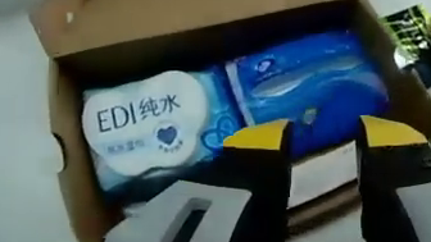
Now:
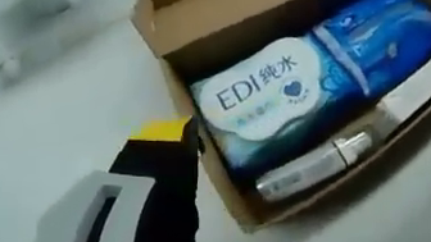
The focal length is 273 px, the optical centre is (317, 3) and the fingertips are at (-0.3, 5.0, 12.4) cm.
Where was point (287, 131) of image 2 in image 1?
[153, 176]
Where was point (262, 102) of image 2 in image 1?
[134, 137]
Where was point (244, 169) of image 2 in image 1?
[110, 195]
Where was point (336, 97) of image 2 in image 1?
[216, 158]
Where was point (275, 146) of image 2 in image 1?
[138, 185]
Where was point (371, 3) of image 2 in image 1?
[306, 47]
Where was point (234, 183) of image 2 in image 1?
[99, 204]
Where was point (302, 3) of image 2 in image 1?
[224, 30]
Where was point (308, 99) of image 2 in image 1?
[180, 151]
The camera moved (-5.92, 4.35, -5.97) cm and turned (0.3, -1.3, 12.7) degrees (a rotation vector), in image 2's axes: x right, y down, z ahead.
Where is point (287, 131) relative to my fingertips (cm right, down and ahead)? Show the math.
Same point in image 1: (153, 176)
Lens distortion: too large to triangulate
Depth ≈ 19.9 cm
Right of the camera ≈ -2.3 cm
Down from the camera ≈ 10.2 cm
From the fingertips = (right, down, depth) - fingertips = (-2.3, 10.2, 19.9) - (-0.3, 5.0, 12.4) = (-2.0, 5.2, 7.5) cm
If I closed now, would that point be between the fingertips? no
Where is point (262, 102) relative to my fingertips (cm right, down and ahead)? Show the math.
Same point in image 1: (134, 137)
Lens distortion: too large to triangulate
Depth ≈ 20.7 cm
Right of the camera ≈ -4.4 cm
Down from the camera ≈ 8.0 cm
From the fingertips = (right, down, depth) - fingertips = (-4.4, 8.0, 20.7) - (-0.3, 5.0, 12.4) = (-4.1, 3.0, 8.3) cm
If I closed now, would that point be between the fingertips? no
